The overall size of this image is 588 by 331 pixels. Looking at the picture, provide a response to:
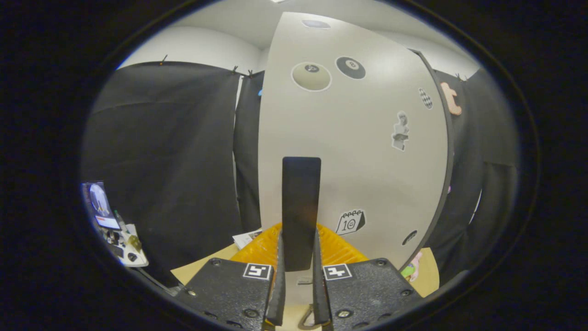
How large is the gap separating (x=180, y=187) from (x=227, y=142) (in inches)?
20.97

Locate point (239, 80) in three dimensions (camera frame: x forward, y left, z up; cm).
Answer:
(103.5, 53.9, 91.1)

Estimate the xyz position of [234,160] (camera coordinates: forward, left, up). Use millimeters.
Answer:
(1097, 501, 63)

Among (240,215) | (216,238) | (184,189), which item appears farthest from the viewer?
(240,215)

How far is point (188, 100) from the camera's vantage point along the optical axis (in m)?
0.727

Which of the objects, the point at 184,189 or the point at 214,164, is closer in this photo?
the point at 184,189

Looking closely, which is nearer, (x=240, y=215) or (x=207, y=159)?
(x=207, y=159)

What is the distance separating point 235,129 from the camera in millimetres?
1076

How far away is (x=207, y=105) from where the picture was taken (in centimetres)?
86.0

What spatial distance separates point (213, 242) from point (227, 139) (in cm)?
96.6

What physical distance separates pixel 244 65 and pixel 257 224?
2.039m

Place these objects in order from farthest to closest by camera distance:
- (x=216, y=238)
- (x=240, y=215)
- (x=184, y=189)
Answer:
(x=240, y=215) → (x=216, y=238) → (x=184, y=189)

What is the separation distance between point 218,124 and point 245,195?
0.666 m

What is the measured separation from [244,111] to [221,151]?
0.408m

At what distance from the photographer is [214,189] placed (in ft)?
3.157

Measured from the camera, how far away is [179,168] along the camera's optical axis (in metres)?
0.760

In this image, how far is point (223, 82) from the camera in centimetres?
92.3

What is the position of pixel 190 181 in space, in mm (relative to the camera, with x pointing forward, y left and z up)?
(827, 749, -110)

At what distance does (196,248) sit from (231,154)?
947mm

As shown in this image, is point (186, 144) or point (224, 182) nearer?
point (186, 144)

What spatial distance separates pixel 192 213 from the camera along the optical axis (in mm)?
816

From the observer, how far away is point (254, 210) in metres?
1.078

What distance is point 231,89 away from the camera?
997 mm
